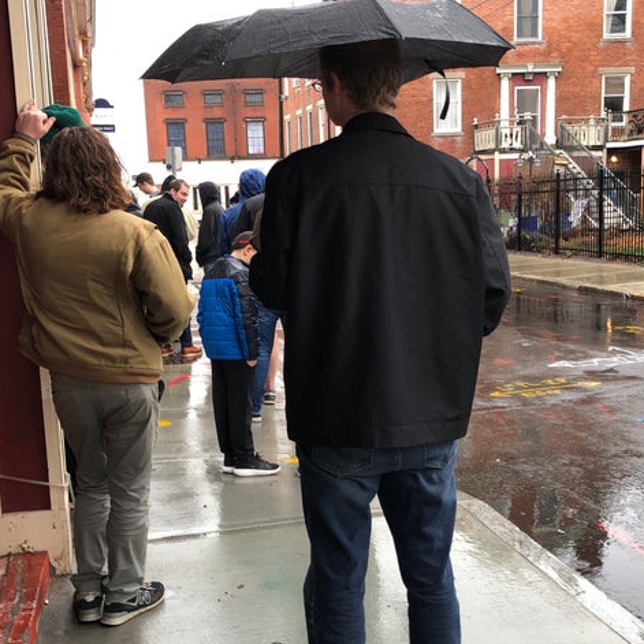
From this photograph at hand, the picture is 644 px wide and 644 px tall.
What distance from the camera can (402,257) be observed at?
2351 millimetres

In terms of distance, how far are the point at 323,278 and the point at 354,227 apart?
16 centimetres

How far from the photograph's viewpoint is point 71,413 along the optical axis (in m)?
3.29

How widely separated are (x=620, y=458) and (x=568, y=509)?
111 cm

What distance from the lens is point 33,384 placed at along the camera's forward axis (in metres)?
3.68

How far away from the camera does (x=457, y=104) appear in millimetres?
34863

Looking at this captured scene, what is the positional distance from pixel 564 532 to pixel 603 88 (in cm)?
3428

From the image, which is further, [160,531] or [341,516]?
[160,531]

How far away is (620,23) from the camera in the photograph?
117 feet

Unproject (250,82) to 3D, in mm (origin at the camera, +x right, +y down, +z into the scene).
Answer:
(-4630, -15574, 56502)

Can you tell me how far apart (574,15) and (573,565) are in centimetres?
3484

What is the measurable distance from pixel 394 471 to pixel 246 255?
326 cm

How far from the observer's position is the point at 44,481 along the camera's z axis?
3.74m

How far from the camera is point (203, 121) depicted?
56.8 metres

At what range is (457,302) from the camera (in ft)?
7.93

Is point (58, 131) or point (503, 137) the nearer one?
point (58, 131)

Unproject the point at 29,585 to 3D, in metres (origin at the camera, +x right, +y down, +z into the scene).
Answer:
(-1.21, 1.09, 3.50)

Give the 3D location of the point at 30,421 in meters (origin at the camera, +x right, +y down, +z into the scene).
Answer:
(-1.26, 0.43, 3.70)

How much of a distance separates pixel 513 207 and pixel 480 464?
22870 millimetres

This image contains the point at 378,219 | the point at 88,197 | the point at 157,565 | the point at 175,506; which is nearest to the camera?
the point at 378,219

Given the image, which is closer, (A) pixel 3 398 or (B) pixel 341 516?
(B) pixel 341 516

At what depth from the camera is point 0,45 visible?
11.5 ft

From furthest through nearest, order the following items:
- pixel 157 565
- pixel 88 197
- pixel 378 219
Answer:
pixel 157 565, pixel 88 197, pixel 378 219
